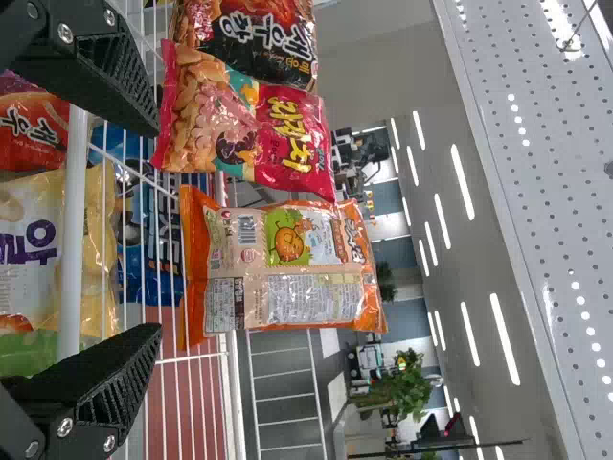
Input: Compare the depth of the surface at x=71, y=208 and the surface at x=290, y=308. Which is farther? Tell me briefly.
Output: The surface at x=290, y=308 lies farther out.
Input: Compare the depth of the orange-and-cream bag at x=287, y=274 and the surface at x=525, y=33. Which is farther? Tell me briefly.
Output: The surface at x=525, y=33 lies farther out.
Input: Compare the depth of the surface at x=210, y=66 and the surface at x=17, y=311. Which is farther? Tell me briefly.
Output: The surface at x=210, y=66 lies farther out.
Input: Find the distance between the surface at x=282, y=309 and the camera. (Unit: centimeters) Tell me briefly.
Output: It's about 39.0 centimetres away.
